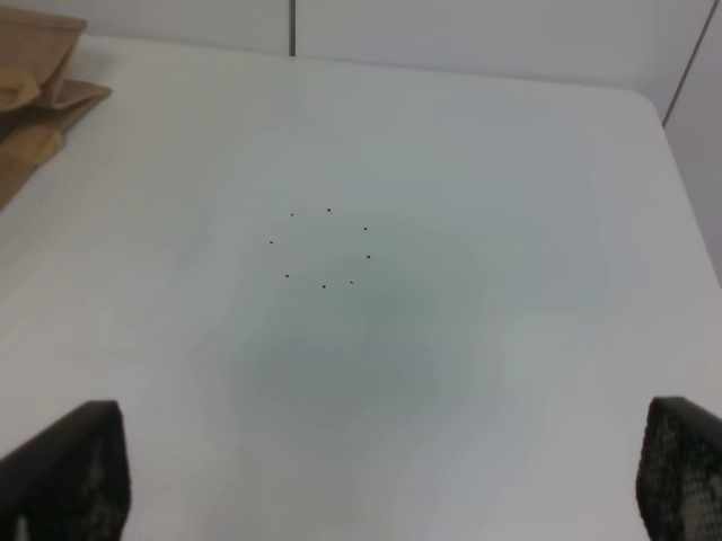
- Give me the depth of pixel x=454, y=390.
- The distance between the lens and pixel x=454, y=390 is 45.5cm.
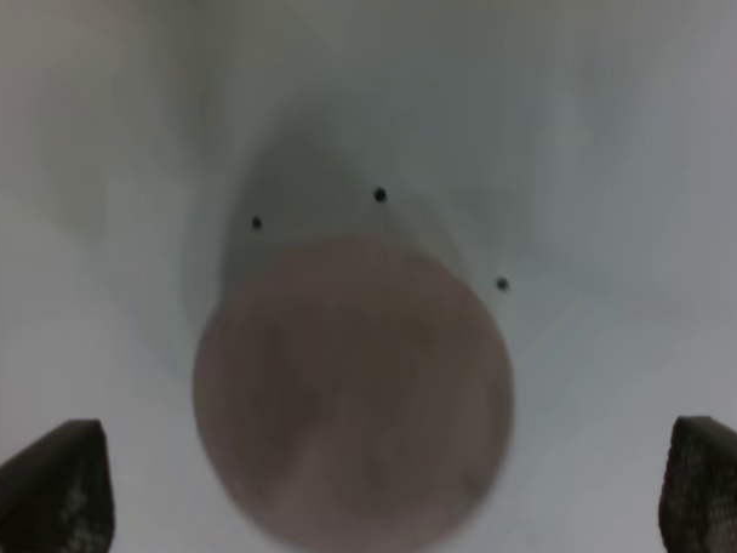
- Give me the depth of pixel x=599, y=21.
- The distance between the lens and pixel x=599, y=21 is 19.2cm.
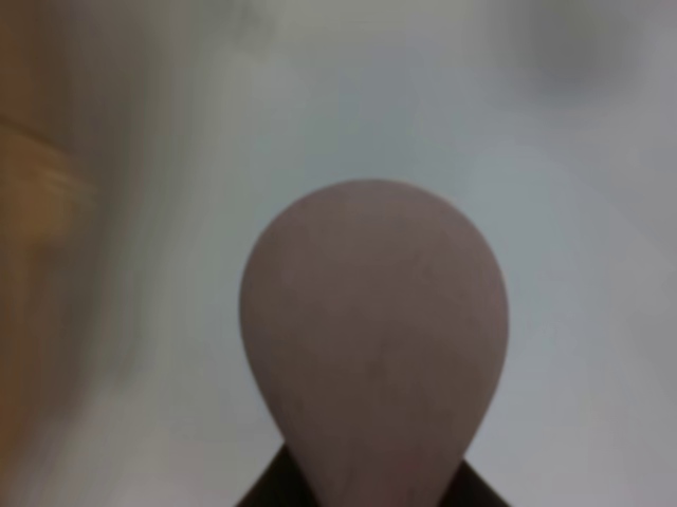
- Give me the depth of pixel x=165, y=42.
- The distance between the lens and pixel x=165, y=42 is 36.2cm.
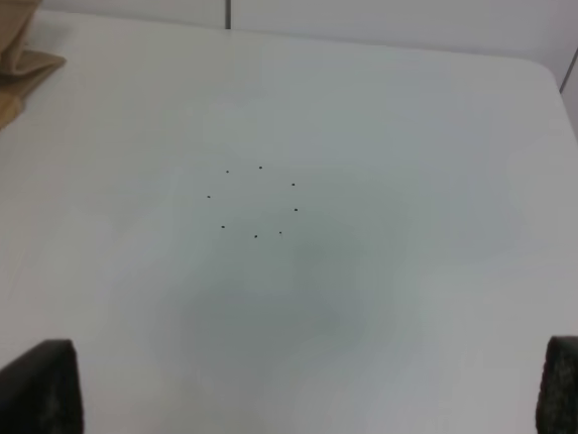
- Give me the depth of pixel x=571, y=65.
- The distance between the lens and pixel x=571, y=65 is 73.9cm.
